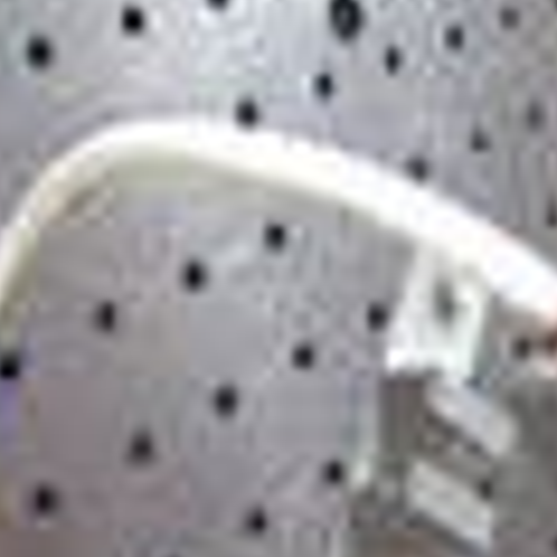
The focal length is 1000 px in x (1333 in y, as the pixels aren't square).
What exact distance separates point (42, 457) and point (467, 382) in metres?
0.13

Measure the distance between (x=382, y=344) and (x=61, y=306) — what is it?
0.09 m

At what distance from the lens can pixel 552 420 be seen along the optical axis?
0.12 metres

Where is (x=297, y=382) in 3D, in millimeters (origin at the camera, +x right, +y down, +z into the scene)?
(5, 20, 256)

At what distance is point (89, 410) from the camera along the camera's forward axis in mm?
227

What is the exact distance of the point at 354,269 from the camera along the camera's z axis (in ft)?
0.88

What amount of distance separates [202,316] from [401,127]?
74 mm

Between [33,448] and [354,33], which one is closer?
[33,448]

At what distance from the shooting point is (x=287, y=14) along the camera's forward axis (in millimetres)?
261

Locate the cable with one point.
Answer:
(212, 146)

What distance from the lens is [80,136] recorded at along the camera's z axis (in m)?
0.23

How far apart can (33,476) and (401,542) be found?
103 millimetres

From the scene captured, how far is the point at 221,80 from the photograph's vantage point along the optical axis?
0.25 metres

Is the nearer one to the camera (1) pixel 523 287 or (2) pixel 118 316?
(1) pixel 523 287

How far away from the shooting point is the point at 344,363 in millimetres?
264

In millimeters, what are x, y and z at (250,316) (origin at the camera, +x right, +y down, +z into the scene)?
(-7, 7, 250)

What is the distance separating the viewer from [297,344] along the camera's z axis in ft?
0.84

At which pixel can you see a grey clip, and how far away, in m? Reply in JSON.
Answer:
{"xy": [429, 486], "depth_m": 0.240}
